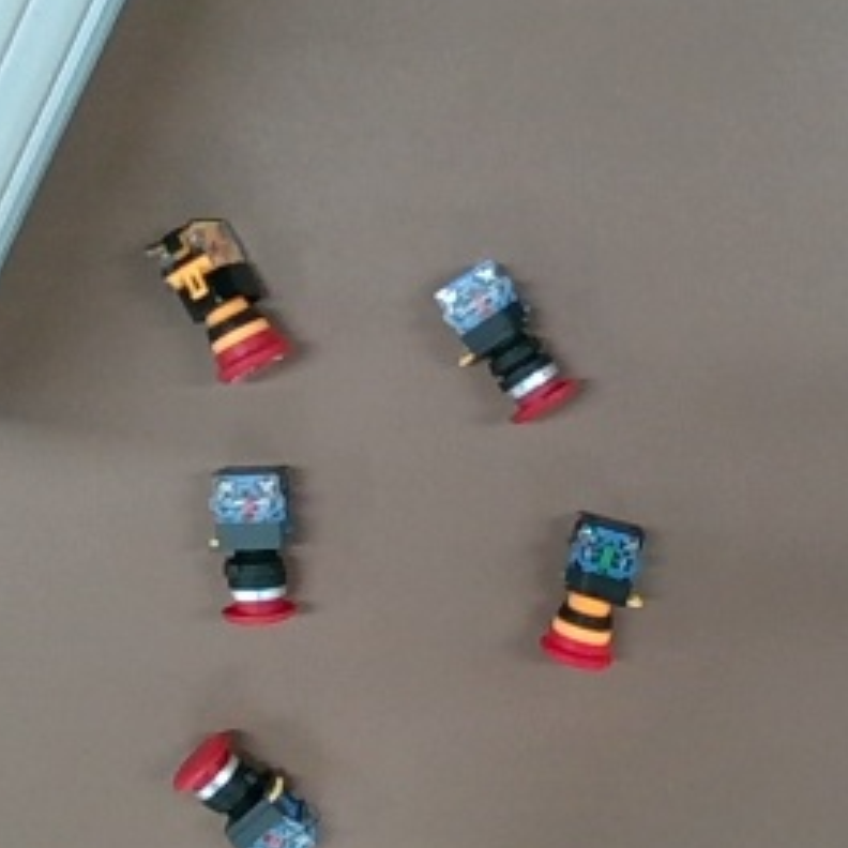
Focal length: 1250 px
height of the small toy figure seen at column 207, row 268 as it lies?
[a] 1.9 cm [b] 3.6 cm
[b]
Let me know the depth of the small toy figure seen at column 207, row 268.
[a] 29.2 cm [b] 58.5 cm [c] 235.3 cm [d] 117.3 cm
[b]
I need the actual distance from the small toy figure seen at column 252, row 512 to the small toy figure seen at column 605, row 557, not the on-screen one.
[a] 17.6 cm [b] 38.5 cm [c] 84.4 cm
[a]
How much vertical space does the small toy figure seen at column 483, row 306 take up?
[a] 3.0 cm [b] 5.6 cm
[a]
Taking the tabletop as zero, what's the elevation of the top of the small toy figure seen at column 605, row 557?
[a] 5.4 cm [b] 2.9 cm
[b]
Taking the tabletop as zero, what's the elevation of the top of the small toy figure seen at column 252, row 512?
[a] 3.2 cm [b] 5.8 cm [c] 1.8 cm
[a]
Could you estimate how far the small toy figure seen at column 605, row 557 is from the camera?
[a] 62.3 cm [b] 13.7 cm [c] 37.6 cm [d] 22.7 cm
[a]
